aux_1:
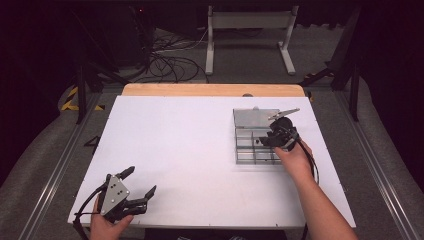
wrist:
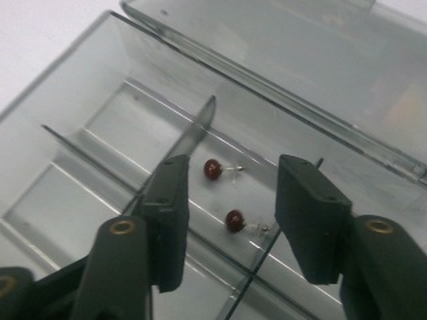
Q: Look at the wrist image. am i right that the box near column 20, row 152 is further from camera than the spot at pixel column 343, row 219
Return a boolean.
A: True
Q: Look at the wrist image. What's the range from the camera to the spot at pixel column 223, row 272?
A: ~13.7 cm.
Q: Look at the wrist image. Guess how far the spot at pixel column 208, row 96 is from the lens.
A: ~15.8 cm.
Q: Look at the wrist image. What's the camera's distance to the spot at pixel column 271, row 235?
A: ~14.3 cm.
